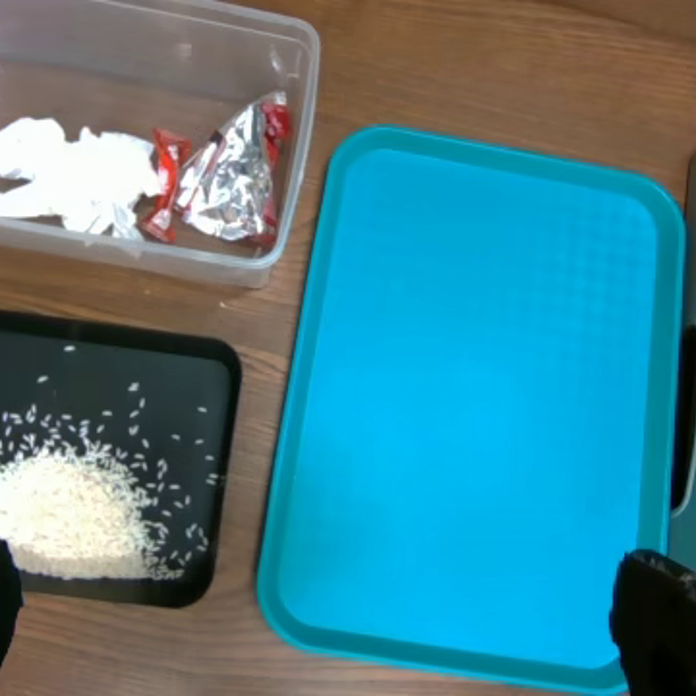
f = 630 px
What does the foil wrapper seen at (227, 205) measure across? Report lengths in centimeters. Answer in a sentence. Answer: The foil wrapper seen at (227, 205) is roughly 6.4 centimeters across.
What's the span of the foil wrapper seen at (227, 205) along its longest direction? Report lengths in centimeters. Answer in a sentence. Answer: The estimated length of the foil wrapper seen at (227, 205) is 9.6 centimeters.
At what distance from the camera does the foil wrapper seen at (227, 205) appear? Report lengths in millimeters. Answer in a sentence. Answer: The depth of the foil wrapper seen at (227, 205) is 491 millimeters.
